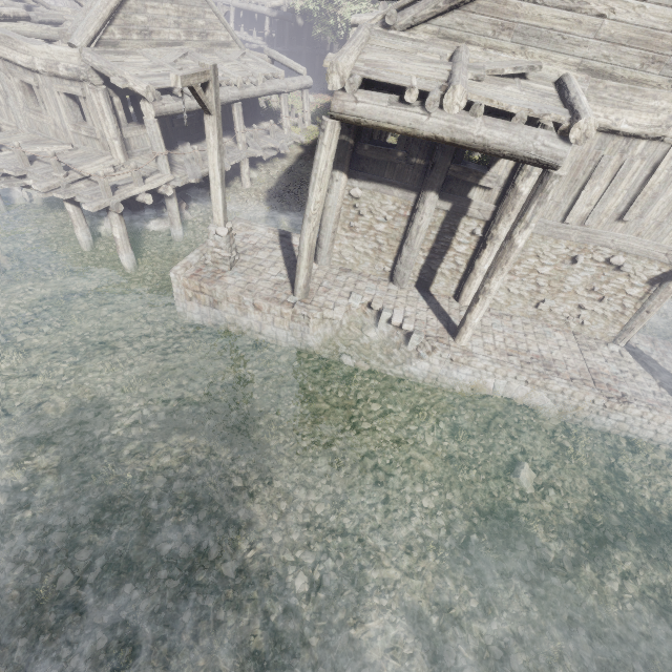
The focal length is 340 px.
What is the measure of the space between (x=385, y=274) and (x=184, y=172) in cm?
859

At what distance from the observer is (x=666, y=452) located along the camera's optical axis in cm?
877

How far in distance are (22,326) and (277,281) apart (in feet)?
24.1

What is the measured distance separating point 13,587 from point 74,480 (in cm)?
175

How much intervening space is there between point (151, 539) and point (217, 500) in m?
1.24

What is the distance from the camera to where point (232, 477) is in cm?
716

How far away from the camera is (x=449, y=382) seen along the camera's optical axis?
946cm

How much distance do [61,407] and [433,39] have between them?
38.5ft

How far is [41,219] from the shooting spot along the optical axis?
44.1ft

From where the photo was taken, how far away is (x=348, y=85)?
6.27 meters

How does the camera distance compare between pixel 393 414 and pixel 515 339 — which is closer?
pixel 393 414

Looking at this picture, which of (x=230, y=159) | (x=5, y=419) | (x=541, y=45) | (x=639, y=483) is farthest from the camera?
(x=230, y=159)

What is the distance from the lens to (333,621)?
5.60m

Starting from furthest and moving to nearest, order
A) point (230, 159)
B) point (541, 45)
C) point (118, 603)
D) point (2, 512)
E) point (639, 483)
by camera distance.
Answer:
1. point (230, 159)
2. point (639, 483)
3. point (541, 45)
4. point (2, 512)
5. point (118, 603)

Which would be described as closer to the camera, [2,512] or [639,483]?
[2,512]

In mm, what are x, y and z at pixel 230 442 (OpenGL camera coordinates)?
(-2424, -2448, -7719)

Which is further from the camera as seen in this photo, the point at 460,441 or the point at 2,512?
the point at 460,441

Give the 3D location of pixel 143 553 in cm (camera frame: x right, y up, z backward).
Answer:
(-342, -387, -596)

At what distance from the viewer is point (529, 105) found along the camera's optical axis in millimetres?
6090

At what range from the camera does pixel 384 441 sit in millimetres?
8156

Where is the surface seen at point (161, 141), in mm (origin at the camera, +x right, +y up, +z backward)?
(-5914, 6589, -11367)

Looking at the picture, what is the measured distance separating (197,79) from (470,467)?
10135mm

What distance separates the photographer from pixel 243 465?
7363mm
